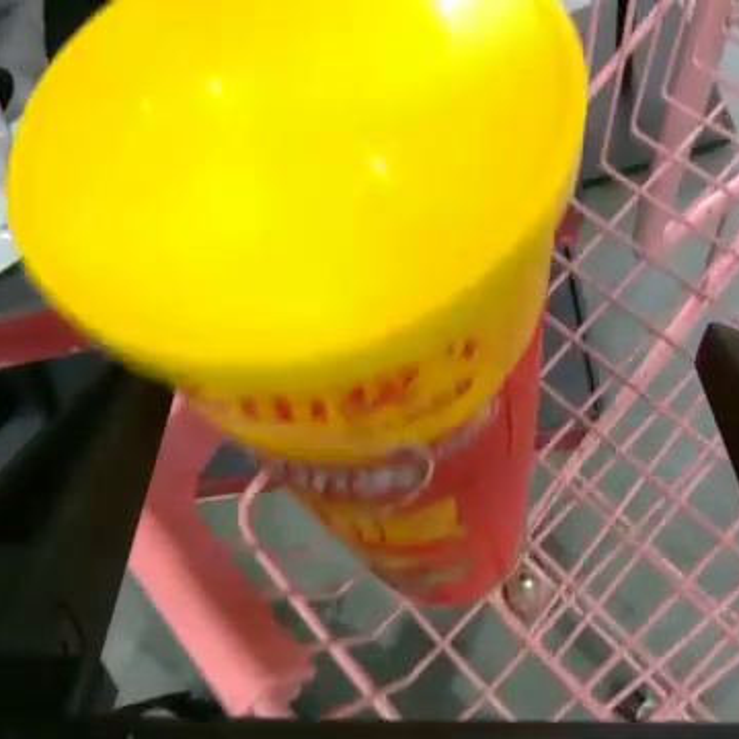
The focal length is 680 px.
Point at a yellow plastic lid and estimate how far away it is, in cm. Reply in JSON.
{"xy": [296, 157], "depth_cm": 7.1}
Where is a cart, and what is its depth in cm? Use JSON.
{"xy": [647, 588], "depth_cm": 75.5}
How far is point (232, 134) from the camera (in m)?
0.07
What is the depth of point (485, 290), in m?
0.07
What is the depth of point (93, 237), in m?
0.07
